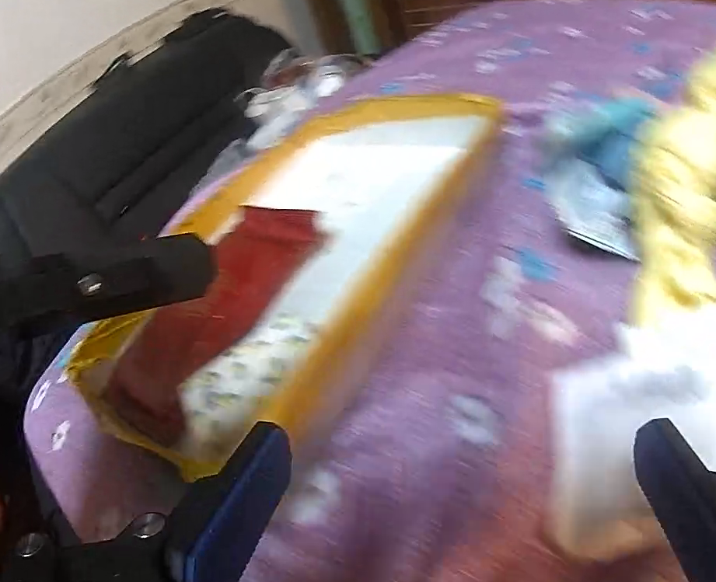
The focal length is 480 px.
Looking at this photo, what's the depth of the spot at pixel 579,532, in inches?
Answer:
Around 5.2 inches.
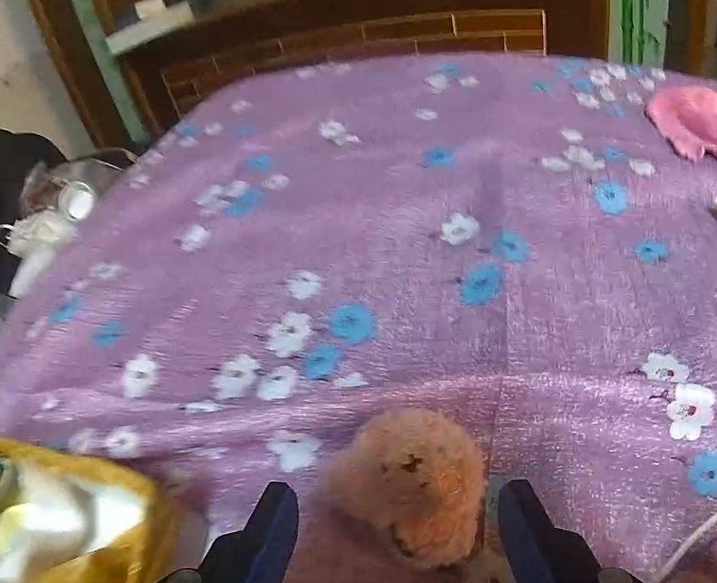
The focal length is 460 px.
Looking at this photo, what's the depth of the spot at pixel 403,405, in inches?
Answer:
Around 6.4 inches.
